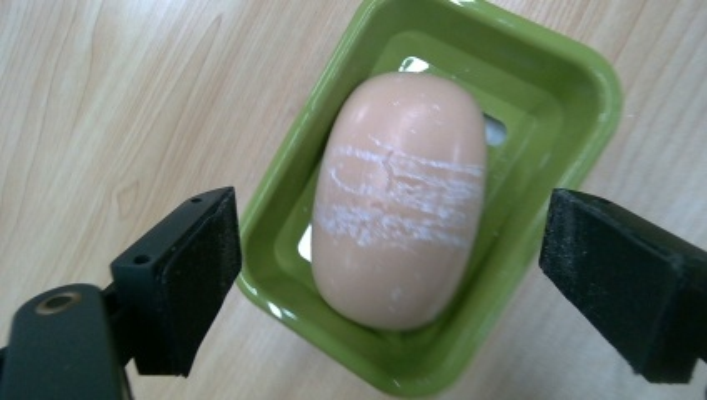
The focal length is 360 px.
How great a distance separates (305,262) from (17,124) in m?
0.18

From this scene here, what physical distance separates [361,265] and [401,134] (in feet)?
0.15

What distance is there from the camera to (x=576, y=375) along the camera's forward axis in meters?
0.14

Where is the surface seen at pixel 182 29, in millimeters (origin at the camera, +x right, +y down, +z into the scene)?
(-84, -84, 175)

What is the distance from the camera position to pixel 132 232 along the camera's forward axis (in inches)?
7.03

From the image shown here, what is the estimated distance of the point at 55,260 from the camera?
0.615ft

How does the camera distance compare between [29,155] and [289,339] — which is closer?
[289,339]

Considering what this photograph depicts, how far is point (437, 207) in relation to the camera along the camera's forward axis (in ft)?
0.38

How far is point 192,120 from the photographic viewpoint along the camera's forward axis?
6.83 inches

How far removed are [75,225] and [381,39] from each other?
178mm

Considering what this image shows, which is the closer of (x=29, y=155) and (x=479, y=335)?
(x=479, y=335)

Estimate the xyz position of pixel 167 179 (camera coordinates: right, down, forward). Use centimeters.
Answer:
(-9.1, -1.0, 17.5)

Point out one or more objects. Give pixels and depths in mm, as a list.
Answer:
- pink soap (401, 195): 116 mm
- green dish (584, 92): 113 mm

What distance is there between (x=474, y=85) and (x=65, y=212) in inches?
8.21

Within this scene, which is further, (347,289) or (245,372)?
(245,372)

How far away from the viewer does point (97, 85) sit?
185mm

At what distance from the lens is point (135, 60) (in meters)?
0.18

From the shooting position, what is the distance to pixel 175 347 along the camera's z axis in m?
0.07
